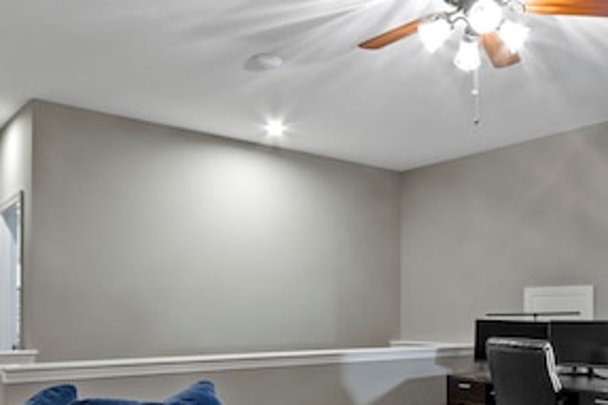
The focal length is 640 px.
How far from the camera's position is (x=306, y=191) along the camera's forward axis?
5841mm

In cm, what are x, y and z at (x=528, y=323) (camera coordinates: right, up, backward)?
(166, -88, -448)

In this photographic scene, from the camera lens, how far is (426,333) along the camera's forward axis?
5.93 m

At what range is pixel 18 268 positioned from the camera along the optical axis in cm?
512

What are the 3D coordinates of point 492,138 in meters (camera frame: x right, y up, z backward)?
(1.56, 0.52, -5.21)

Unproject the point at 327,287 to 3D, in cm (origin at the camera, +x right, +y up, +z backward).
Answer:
(23, -78, -585)

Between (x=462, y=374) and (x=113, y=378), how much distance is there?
103 inches

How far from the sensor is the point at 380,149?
5.67 meters

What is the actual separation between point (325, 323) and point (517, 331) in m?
1.87

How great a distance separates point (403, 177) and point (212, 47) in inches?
124

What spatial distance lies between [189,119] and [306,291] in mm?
1725

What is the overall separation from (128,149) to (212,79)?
1137 mm

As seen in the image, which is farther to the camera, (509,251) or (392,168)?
(392,168)

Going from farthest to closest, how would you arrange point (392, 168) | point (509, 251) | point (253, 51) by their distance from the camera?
point (392, 168), point (509, 251), point (253, 51)

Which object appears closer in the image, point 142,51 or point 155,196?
point 142,51

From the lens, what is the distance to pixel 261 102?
4579 mm

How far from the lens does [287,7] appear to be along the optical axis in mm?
3171

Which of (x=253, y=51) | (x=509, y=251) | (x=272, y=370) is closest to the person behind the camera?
(x=253, y=51)

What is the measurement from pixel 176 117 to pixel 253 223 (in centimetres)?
103

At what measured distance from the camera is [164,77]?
165 inches

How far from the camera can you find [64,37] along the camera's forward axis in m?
3.69

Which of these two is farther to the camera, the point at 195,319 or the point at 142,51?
the point at 195,319

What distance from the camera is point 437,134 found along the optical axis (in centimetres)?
513
